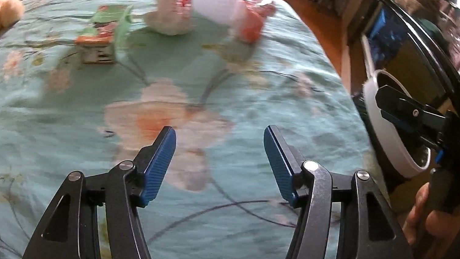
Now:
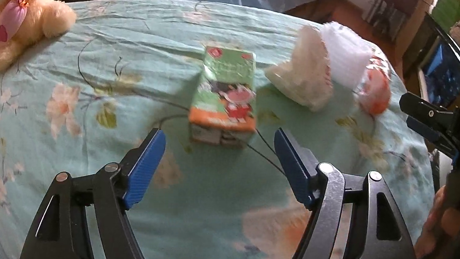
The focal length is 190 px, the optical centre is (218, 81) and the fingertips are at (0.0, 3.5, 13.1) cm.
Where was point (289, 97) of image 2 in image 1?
[159, 32]
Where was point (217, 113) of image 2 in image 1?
[92, 36]
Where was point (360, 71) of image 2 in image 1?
[231, 8]
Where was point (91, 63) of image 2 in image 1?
[33, 35]
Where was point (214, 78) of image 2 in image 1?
[97, 21]
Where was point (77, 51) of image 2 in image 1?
[25, 30]
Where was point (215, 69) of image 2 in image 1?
[100, 16]
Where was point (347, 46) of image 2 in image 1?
out of view
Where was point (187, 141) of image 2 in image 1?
[79, 63]
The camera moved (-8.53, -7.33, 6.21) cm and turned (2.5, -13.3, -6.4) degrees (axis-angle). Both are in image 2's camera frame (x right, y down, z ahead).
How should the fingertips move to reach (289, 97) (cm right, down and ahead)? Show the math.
In image 1: (159, 32)
Lens distortion: too large to triangulate
Depth by eye ~ 17.1 cm
Right of the camera ~ 6.8 cm
Down from the camera ~ 1.5 cm
Offset = (right, down, depth) - fingertips = (6.8, 1.5, 17.1) - (0.0, 3.5, 13.1) = (6.8, -2.0, 4.0) cm
Would closing now pinch that exact spot? no
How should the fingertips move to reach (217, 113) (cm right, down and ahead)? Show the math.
In image 1: (92, 36)
Lens distortion: too large to triangulate
Depth by eye ~ 12.9 cm
Right of the camera = (x - centre x) * depth / focal length = (217 - 218) * 12.9 / 190 = -0.1 cm
Down from the camera = (y - centre y) * depth / focal length = (113 - 81) * 12.9 / 190 = 2.2 cm
Offset = (right, down, depth) - fingertips = (-0.1, 2.2, 12.9) - (0.0, 3.5, 13.1) = (-0.1, -1.3, -0.2) cm
Would closing now pinch that exact spot? maybe
